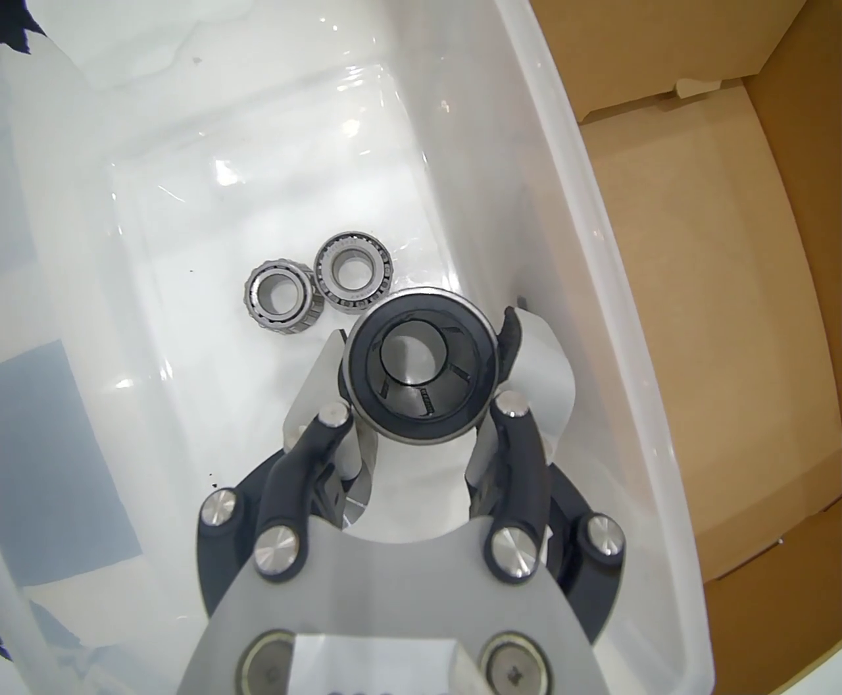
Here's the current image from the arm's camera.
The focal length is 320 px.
Give me the width of the steel bushing located at x=281, y=297, please.
Answer:
35 mm
Report the depth value at the steel bushing located at x=281, y=297.
Answer:
162 mm
